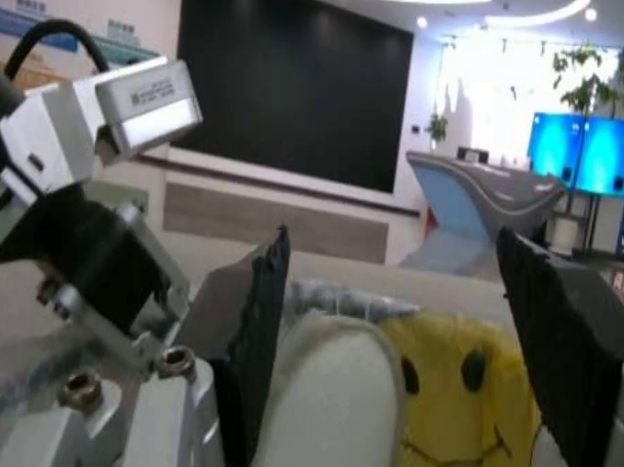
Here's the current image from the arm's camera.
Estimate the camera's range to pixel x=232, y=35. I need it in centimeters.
Around 537.0 cm.
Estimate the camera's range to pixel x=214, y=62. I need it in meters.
The depth is 5.354 m.
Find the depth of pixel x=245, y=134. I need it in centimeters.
Somewhere near 527.6 cm.
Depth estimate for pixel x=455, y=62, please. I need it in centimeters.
It's 571.9 cm away.
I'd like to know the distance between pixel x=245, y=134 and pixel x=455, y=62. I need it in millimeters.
About 2809 mm.
